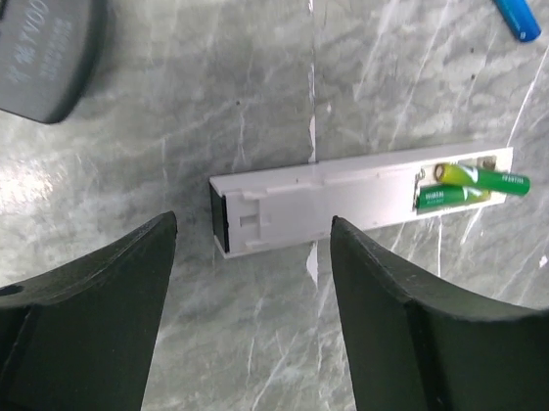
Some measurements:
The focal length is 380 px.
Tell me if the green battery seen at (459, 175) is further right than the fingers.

Yep.

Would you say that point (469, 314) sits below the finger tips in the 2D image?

Yep.

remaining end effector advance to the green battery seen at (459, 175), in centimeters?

The green battery seen at (459, 175): 3.5 cm.

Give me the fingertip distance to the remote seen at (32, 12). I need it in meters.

0.098 m, roughly.

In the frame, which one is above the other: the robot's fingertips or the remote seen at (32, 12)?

The remote seen at (32, 12) appears above the robot's fingertips in the frame.

